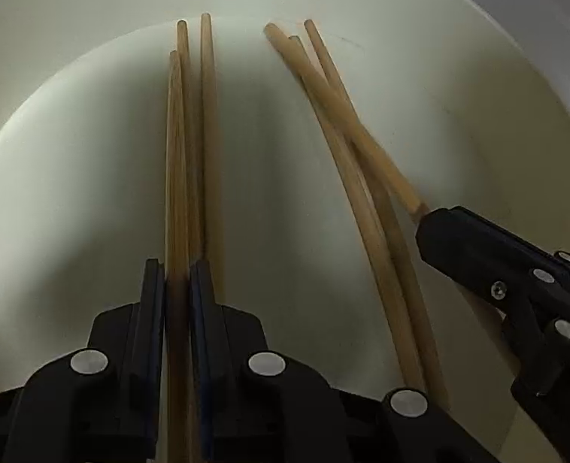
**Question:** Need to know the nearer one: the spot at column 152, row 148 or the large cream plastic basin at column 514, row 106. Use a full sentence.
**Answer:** The nearer to the camera, of the spot at column 152, row 148 and the large cream plastic basin at column 514, row 106, is the spot at column 152, row 148.

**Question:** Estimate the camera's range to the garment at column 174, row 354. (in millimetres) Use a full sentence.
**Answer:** This photo doesn't show any garment.

